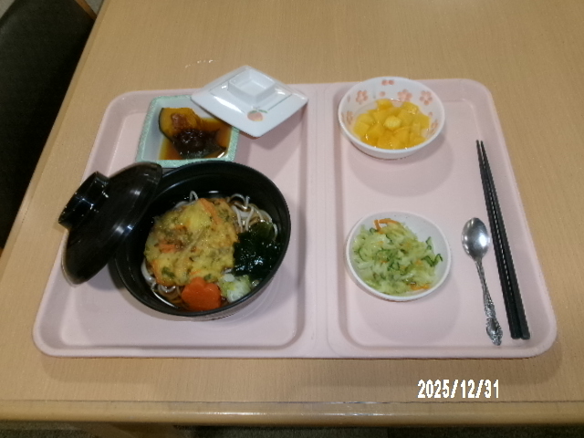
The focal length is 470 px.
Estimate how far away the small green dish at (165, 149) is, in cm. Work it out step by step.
Endpoints: (140, 131), (238, 131)
Real size ≈ 11.1 cm
Apparent size = 238 - 140 = 98 px
Depth = focal length × real size / apparent size = 470 × 11.1 / 98 = 53.2 cm
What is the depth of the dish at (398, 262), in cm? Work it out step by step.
Endpoints: (345, 256), (451, 256)
Real size ≈ 9.9 cm
Apparent size = 451 - 345 = 106 px
Depth = focal length × real size / apparent size = 470 × 9.9 / 106 = 43.9 cm
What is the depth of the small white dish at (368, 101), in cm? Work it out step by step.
Endpoints: (337, 116), (445, 116)
Real size ≈ 12.0 cm
Apparent size = 445 - 337 = 108 px
Depth = focal length × real size / apparent size = 470 × 12.0 / 108 = 52.2 cm
